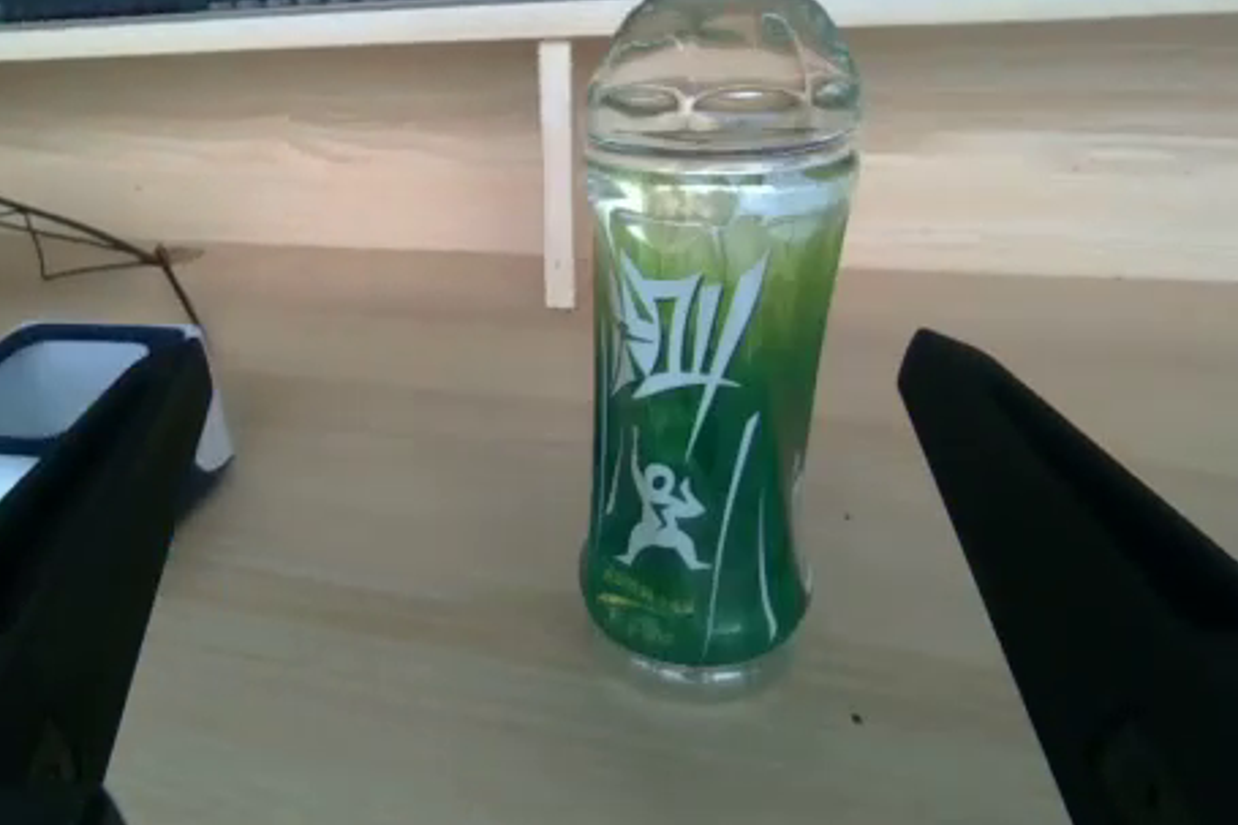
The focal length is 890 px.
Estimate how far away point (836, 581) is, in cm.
31.4
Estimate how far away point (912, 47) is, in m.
0.508
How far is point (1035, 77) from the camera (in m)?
0.497
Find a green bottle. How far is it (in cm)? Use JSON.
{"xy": [722, 156], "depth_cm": 19.4}
